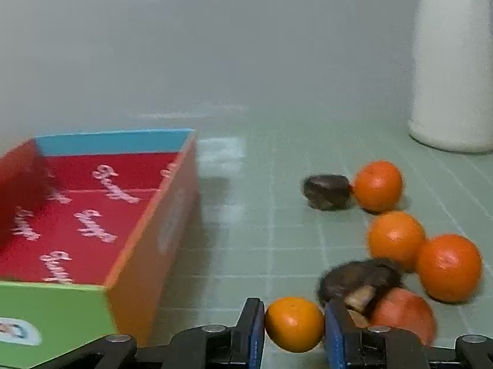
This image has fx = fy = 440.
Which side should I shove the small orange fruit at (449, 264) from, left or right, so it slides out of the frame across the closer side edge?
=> left
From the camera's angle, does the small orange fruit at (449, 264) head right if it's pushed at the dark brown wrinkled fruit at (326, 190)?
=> no
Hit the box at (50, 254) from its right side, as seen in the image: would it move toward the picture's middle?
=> no
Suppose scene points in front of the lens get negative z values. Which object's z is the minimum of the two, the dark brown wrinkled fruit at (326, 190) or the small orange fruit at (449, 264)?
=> the dark brown wrinkled fruit
